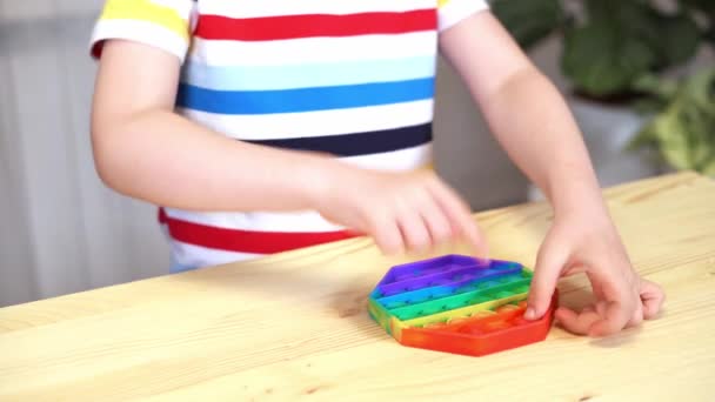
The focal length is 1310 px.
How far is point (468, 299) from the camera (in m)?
0.899
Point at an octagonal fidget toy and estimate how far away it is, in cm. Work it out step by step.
Location: (458, 305)
Opposite edges: (371, 300), (552, 312)
Apparent size = √((552 - 371)² + (312 - 300)²) = 181 px
Real size ≈ 12.3 cm
Depth = focal length × real size / apparent size = 1310 × 12.3 / 181 = 89.0 cm
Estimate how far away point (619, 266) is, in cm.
91.1
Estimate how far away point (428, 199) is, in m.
0.825
